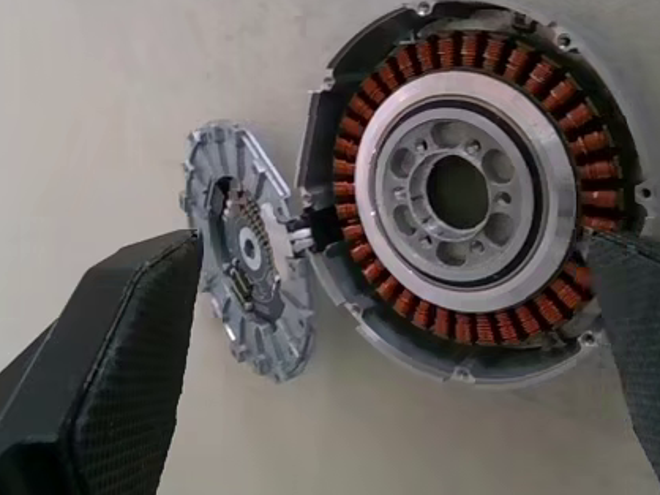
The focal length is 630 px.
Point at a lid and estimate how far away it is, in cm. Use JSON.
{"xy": [255, 271], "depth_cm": 20.4}
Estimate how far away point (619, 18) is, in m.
0.134
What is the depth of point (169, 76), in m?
0.242
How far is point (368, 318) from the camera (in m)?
0.162
